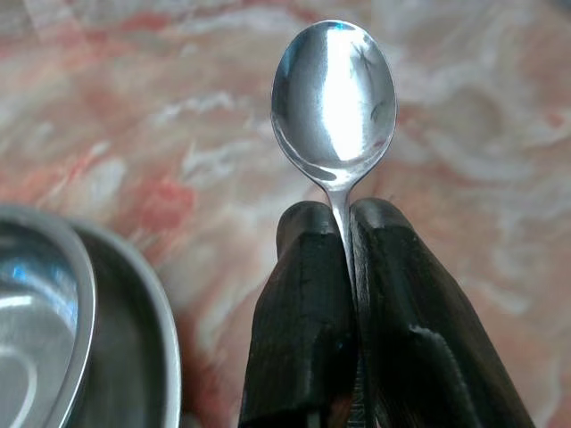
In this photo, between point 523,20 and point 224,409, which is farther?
point 523,20

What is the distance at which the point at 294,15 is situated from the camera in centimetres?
37.2

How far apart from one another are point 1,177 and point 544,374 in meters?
0.340

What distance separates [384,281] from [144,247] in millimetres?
172

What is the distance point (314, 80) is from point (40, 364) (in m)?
0.171

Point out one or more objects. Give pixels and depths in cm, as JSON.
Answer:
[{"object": "steel spoon", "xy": [334, 92], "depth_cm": 11.5}]

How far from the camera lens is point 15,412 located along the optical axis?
153 mm

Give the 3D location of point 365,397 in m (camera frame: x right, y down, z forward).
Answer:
(0.016, 0.038, 0.073)

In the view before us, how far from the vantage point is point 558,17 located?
315 mm

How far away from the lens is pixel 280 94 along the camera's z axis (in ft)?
0.400

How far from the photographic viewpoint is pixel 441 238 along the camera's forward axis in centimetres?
19.0

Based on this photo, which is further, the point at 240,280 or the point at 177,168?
the point at 177,168

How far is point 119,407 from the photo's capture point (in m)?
0.149

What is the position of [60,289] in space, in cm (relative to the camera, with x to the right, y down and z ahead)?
(-10.7, 3.7, 17.0)

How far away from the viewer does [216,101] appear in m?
0.287

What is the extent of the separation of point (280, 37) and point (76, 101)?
0.193 meters

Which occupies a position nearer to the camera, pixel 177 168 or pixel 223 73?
pixel 177 168

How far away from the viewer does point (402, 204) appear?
206 mm
